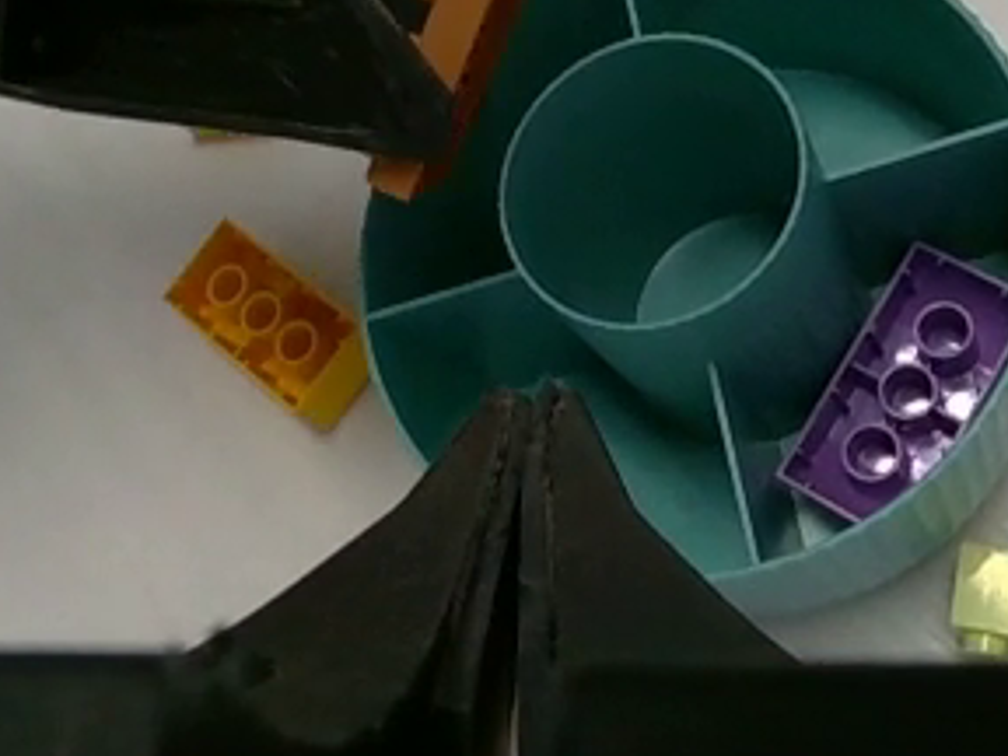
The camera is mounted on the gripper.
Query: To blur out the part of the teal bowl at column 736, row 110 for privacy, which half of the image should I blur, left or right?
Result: Right
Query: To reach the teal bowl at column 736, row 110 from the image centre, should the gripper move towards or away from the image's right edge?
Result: Towards
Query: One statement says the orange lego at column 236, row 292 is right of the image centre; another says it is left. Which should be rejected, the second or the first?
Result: The first
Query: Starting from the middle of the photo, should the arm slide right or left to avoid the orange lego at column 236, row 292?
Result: Right
